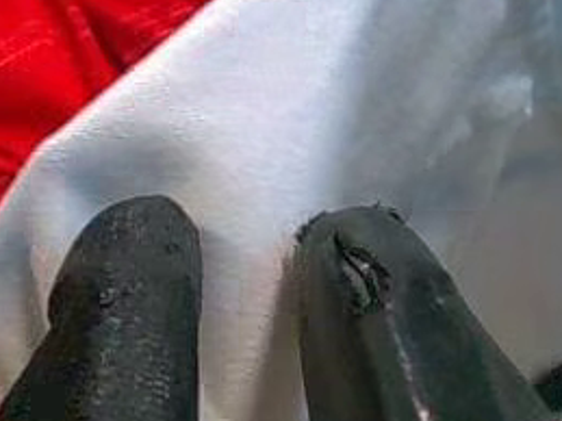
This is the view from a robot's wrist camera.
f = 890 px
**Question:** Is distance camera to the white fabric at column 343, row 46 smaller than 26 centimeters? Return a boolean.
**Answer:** true

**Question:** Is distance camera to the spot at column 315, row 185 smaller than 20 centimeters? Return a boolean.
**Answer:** true

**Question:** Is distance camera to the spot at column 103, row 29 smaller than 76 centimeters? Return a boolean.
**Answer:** true

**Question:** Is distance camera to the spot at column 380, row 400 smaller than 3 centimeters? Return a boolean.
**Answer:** false

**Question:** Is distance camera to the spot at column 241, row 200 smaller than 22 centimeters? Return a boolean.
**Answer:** true

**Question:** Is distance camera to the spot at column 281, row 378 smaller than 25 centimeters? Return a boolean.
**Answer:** true

